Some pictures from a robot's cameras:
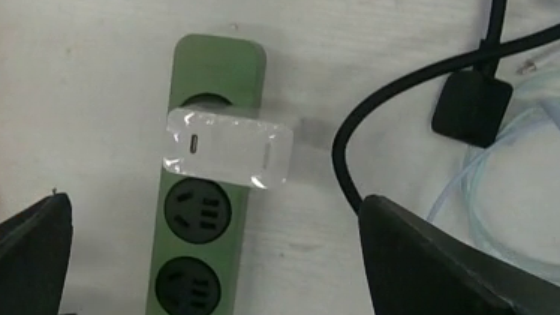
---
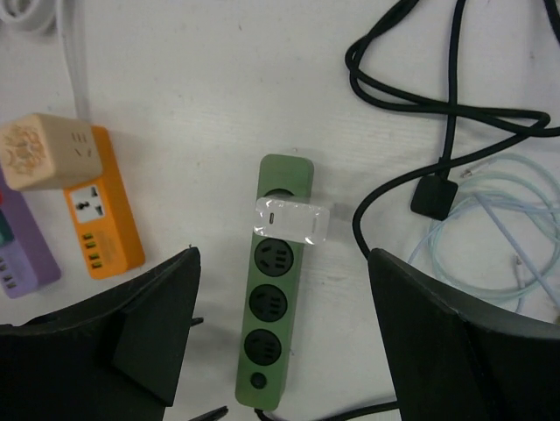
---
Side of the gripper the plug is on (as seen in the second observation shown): right
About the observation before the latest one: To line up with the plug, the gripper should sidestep right.
